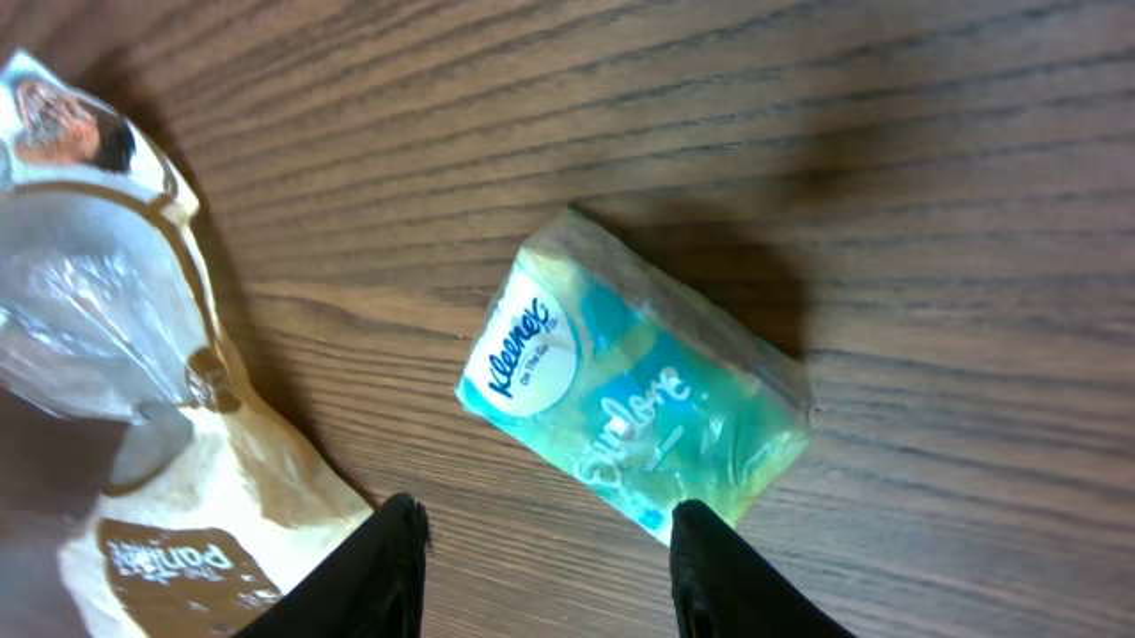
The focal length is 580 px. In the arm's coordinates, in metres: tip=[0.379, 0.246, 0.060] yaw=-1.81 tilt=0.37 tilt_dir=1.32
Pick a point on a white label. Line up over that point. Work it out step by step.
White label: pixel (522, 364)
Going straight down, the gripper lands at: (621, 415)
Offset right in the image ≈ -0.024 m
Offset up in the image ≈ 0.007 m
Image right, in the arm's axes = (cos(yaw), sin(yaw)) = (cos(-1.81), sin(-1.81)) = (-0.237, -0.972)
Image up, in the arm's axes = (-sin(yaw), cos(yaw)) = (0.972, -0.237)
Move = offset right * image right + offset up * image up = -0.024 * (-0.237, -0.972) + 0.007 * (0.972, -0.237) = (0.012, 0.022) m
Target = tip + move = (0.379, 0.246) + (0.012, 0.022) = (0.391, 0.268) m
Distance to move = sqrt(0.012^2 + 0.022^2) = 0.025 m
Lined up before moving (within 0.02 m)? 0.025 >= 0.02, so no
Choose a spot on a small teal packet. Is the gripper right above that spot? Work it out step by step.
Small teal packet: pixel (621, 374)
Going straight down, the gripper lands at: (621, 415)
Offset right in the image ≈ -0.001 m
Offset up in the image ≈ 0.010 m
Image right, in the arm's axes = (cos(yaw), sin(yaw)) = (cos(-1.81), sin(-1.81)) = (-0.237, -0.972)
Image up, in the arm's axes = (-sin(yaw), cos(yaw)) = (0.972, -0.237)
Move = offset right * image right + offset up * image up = -0.001 * (-0.237, -0.972) + 0.010 * (0.972, -0.237) = (0.010, -0.001) m
Target = tip + move = (0.379, 0.246) + (0.010, -0.001) = (0.389, 0.245) m
Distance to move = sqrt(0.010^2 + (-0.001)^2) = 0.010 m
Lined up (within 0.02 m)? 0.010 < 0.02, so yes
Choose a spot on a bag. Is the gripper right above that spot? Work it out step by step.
Bag: pixel (222, 513)
Going straight down, the gripper lands at: (621, 415)
Offset right in the image ≈ -0.135 m
Offset up in the image ≈ -0.070 m
Image right, in the arm's axes = (cos(yaw), sin(yaw)) = (cos(-1.81), sin(-1.81)) = (-0.237, -0.972)
Image up, in the arm's axes = (-sin(yaw), cos(yaw)) = (0.972, -0.237)
Move = offset right * image right + offset up * image up = -0.135 * (-0.237, -0.972) + (-0.070) * (0.972, -0.237) = (-0.036, 0.148) m
Target = tip + move = (0.379, 0.246) + (-0.036, 0.148) = (0.343, 0.394) m
Distance to move = sqrt((-0.036)^2 + 0.148^2) = 0.152 m
Lined up (within 0.02 m)? 0.152 >= 0.02, so no
